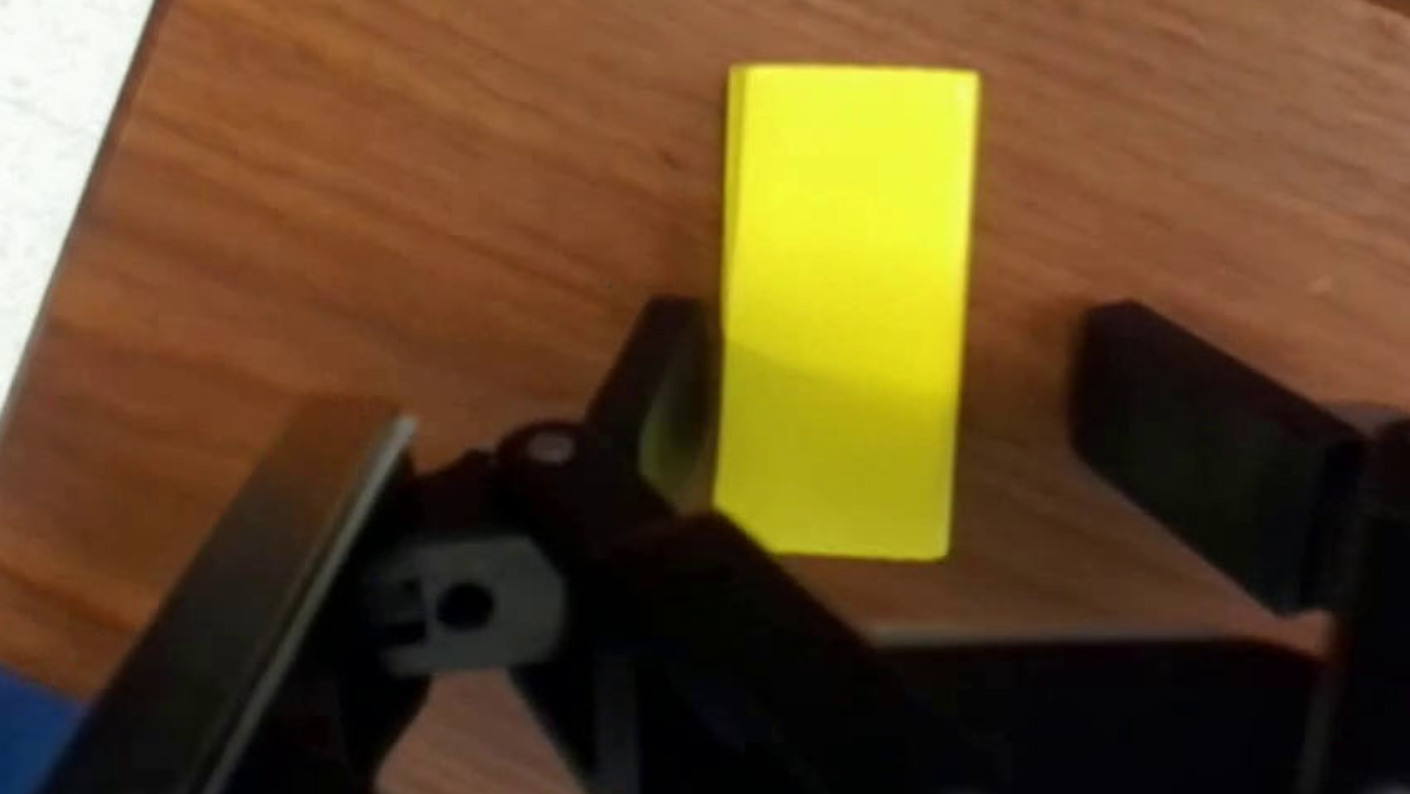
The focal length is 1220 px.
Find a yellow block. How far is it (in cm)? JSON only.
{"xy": [850, 135], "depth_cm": 14.7}
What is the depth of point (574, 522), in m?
0.11
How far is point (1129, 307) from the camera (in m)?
0.16
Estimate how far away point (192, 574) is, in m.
0.10
